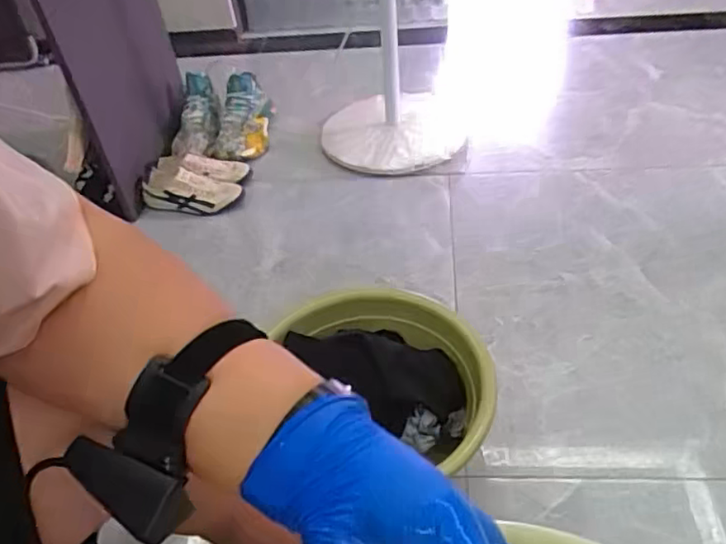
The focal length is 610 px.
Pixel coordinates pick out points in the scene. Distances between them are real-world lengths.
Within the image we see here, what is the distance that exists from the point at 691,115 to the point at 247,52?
1296 mm

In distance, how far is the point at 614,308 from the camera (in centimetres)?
114.2

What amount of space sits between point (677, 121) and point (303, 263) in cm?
100.0

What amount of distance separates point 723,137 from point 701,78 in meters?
0.30

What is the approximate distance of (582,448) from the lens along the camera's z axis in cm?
96.3

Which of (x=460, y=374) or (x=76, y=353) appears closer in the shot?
(x=76, y=353)

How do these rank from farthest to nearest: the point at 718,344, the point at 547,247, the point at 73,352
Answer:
the point at 547,247
the point at 718,344
the point at 73,352

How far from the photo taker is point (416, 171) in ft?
4.87

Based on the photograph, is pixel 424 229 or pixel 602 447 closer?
pixel 602 447

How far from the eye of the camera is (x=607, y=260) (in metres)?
1.23

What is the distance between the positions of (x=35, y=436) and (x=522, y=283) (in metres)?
0.96

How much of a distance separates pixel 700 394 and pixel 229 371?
0.92m

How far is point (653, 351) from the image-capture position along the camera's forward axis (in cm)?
105.8

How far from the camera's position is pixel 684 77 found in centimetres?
166.1

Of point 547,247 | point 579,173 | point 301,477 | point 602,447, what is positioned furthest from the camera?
point 579,173

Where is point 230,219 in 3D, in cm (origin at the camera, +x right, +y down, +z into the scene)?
(-31.1, -12.2, 144.1)

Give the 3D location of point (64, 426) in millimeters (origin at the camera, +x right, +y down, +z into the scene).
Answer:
(-202, 105, 422)

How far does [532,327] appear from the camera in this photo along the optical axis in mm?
1131

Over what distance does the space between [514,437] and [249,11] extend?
1773mm

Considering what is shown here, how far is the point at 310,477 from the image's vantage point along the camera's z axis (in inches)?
12.58

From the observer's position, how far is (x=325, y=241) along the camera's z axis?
1.39 metres

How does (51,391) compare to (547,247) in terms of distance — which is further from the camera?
(547,247)

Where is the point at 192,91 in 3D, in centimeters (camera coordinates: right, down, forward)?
(-44.2, -46.9, 159.3)
